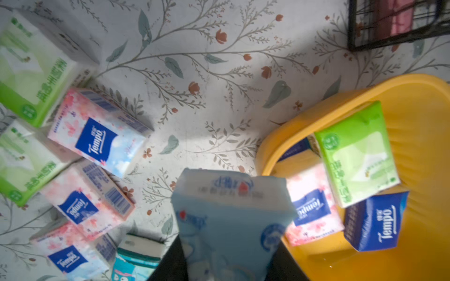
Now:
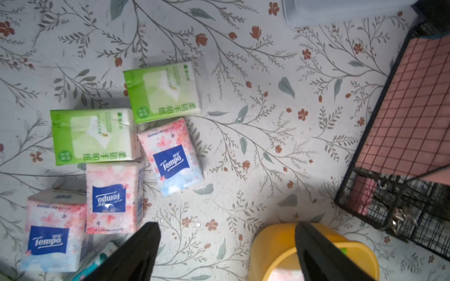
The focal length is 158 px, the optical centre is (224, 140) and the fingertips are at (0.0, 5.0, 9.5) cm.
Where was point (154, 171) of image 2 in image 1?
[92, 161]
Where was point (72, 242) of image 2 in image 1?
[85, 252]
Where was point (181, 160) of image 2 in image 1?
[103, 133]
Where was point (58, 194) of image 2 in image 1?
[53, 223]
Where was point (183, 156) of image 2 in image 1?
[101, 127]
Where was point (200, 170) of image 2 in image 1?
[135, 129]
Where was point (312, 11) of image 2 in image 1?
out of view
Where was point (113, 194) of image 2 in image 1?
[76, 202]
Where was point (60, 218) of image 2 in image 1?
[60, 241]
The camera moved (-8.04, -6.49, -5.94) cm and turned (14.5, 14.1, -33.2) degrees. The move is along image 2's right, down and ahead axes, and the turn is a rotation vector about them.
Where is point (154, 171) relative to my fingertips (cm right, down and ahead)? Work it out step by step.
In image 1: (92, 161)
Lens distortion: small
Corrected for the turn = (92, 161) rotated by (-14.5, -14.1, 33.2) degrees = (10, 99)
Shift in x = 10 - 154 = -144 px
Pixels from centre = 10 - 224 = -214 px
Depth = (focal length × move right - pixels from centre × move ahead) / shift = (158 × (-8.04) - (-214) × (-5.94)) / (-144) = (-1270.32 - 1271.16) / (-144) = -2541.48 / (-144) = 17.6 cm
Right of the camera ≈ -7.8 cm
Down from the camera ≈ 3.3 cm
From the fingertips = (right, down, depth) - fingertips = (-7.8, 3.3, 17.6) - (0.0, 5.0, 9.5) = (-7.8, -1.7, 8.1) cm
Between the fingers? no
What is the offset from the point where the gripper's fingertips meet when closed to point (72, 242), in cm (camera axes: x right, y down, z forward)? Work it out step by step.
In image 1: (85, 252)
Lens distortion: small
Corrected for the turn = (85, 252) rotated by (-14.5, -14.1, 33.2) degrees = (-144, 205)
Shift in x = -144 - 72 = -216 px
Pixels from centre = -144 - 224 = -368 px
Depth = (focal length × move right - pixels from centre × move ahead) / shift = (158 × (-8.04) - (-368) × (-5.94)) / (-216) = (-1270.32 - 2185.92) / (-216) = -3456.24 / (-216) = 16.0 cm
Right of the camera ≈ -15.5 cm
Down from the camera ≈ 9.7 cm
From the fingertips = (right, down, depth) - fingertips = (-15.5, 9.7, 16.0) - (0.0, 5.0, 9.5) = (-15.5, 4.7, 6.5) cm
Between the fingers? no
